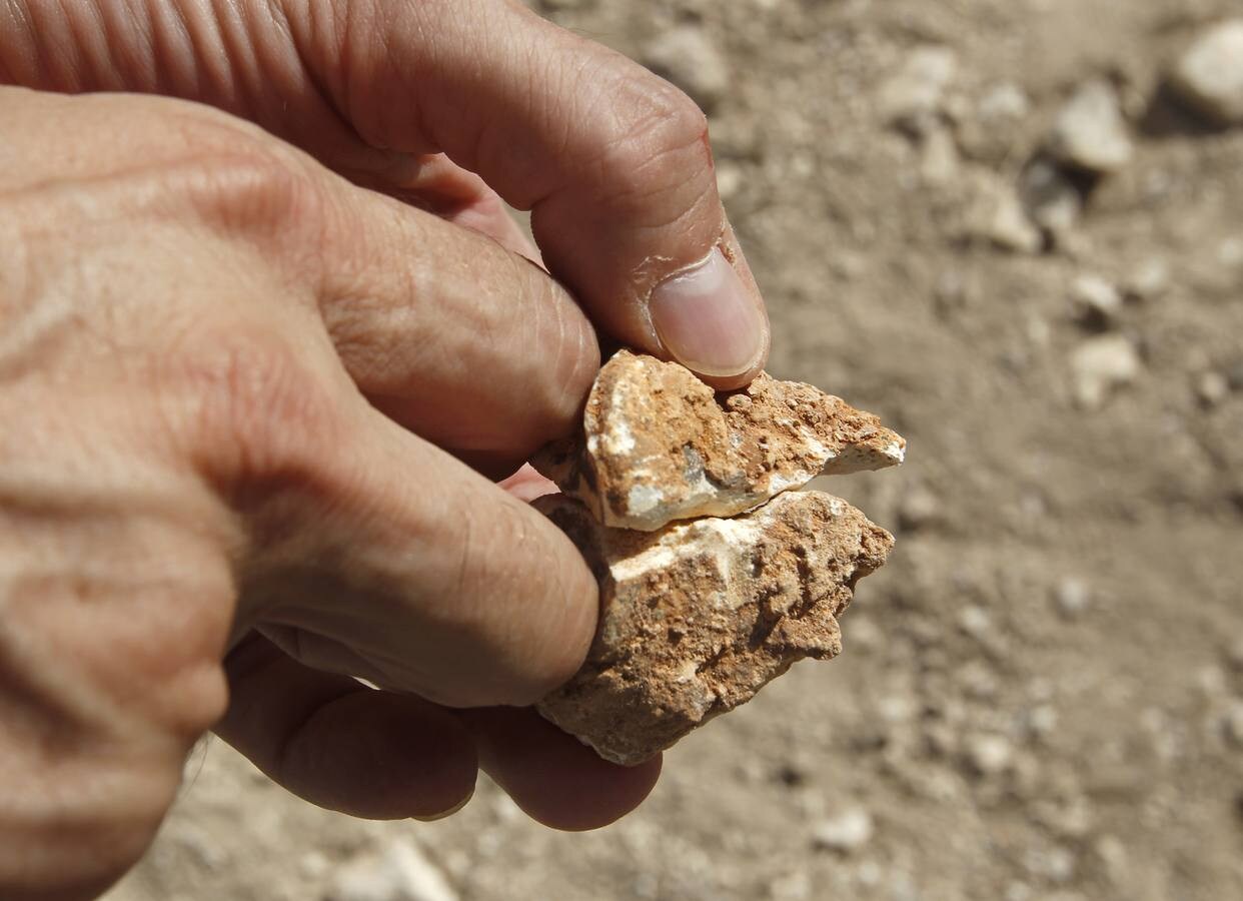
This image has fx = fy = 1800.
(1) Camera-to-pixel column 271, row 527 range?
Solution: approximately 198 mm
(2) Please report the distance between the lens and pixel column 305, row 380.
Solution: approximately 198 mm
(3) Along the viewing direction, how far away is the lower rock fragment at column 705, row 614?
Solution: approximately 235 mm
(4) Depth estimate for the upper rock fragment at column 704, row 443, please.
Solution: approximately 233 mm
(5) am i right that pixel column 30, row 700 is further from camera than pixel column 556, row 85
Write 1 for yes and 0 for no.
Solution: 0
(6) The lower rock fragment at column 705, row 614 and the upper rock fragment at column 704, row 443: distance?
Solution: approximately 22 mm
